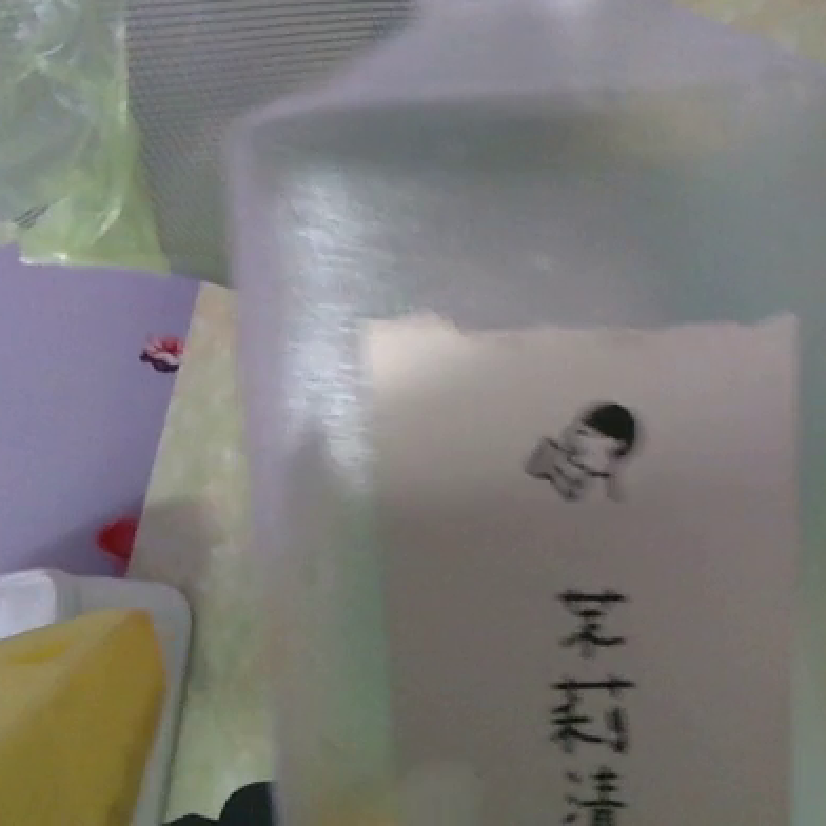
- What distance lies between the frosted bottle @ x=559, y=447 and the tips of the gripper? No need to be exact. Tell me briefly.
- The frosted bottle @ x=559, y=447 sits 4 cm from the gripper's fingertips.
